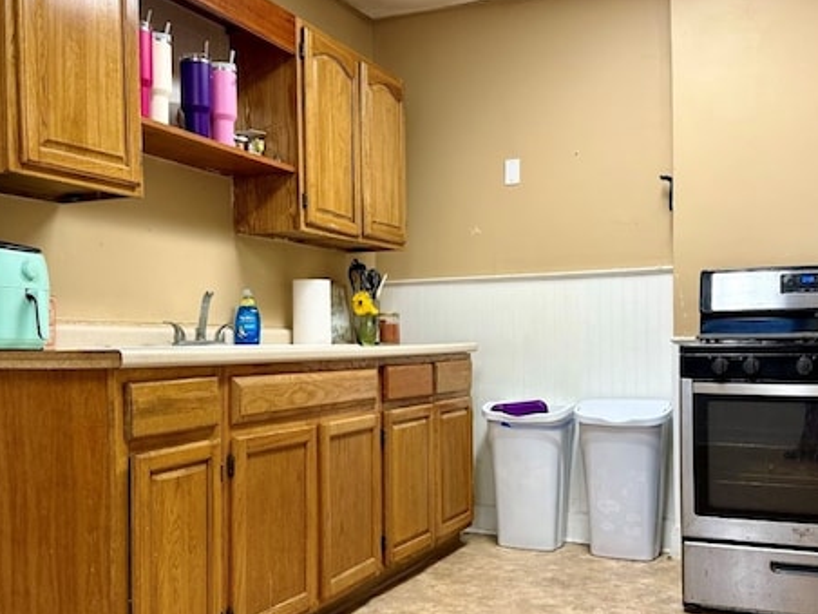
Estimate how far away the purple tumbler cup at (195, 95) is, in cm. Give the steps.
Edge pixels: (195, 54), (196, 133)
Actual size ~ 26.7 cm
Size in the image = sqrt((196 - 195)**2 + (133 - 54)**2) = 79 px
Focal length ~ 790 px
Depth = focal length * actual size / size in the image = 790 * 26.7 / 79 = 267.0 cm
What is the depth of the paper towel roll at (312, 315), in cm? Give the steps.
Edge pixels: (312, 278), (312, 345)
Actual size ~ 28.5 cm
Size in the image = 345 - 278 = 67 px
Depth = focal length * actual size / size in the image = 790 * 28.5 / 67 = 336.0 cm
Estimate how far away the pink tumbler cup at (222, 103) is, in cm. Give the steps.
Edge pixels: (224, 61), (224, 144)
Actual size ~ 28.6 cm
Size in the image = 144 - 61 = 83 px
Depth = focal length * actual size / size in the image = 790 * 28.6 / 83 = 272.2 cm
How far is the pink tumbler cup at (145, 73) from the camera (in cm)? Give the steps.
Edge pixels: (146, 19), (145, 117)
Actual size ~ 30.0 cm
Size in the image = sqrt((146 - 145)**2 + (117 - 19)**2) = 98 px
Depth = focal length * actual size / size in the image = 790 * 30.0 / 98 = 241.8 cm
